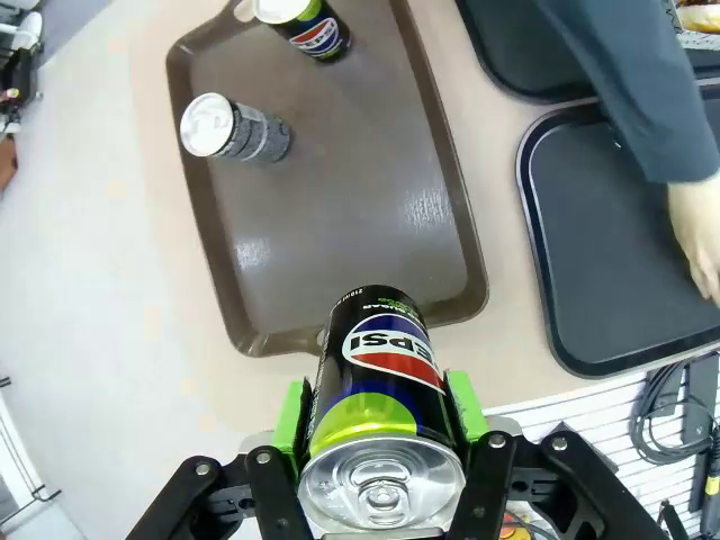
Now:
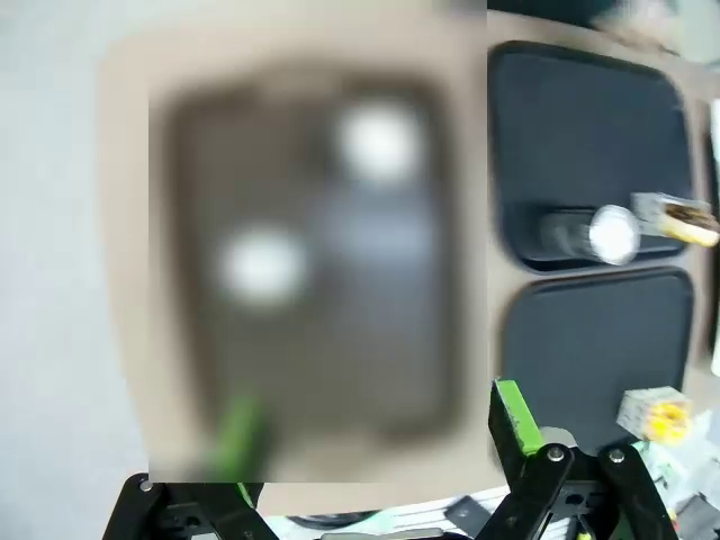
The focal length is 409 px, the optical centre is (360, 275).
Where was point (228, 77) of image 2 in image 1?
[208, 17]
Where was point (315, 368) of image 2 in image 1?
[319, 244]
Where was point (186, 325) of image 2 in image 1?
[205, 225]
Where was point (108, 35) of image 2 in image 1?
[122, 24]
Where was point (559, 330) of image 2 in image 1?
[595, 167]
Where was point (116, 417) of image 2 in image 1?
[166, 330]
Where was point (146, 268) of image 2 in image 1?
[172, 185]
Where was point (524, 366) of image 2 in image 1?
[560, 216]
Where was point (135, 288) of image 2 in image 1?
[166, 204]
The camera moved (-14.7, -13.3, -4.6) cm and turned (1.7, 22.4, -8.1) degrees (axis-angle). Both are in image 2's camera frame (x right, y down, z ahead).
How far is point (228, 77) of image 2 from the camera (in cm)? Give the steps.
In image 1: (208, 17)
Lens distortion: too large to triangulate
Depth ~ 36.3 cm
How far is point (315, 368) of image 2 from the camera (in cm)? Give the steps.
In image 1: (319, 244)
Lens distortion: small
Corrected for the turn = (319, 244) rotated by (-1.7, -22.4, 8.1) degrees = (147, 235)
Parallax in x = 147 - 315 = -168 px
Pixels from centre = 147 - 360 = -213 px
Depth = (focal length * move right - pixels from centre * move ahead) / parallax = (409 * (-14.7) - (-213) * (-4.6)) / (-168) = (-6012.3 - 979.8) / (-168) = -6992.1 / (-168) = 41.6 cm
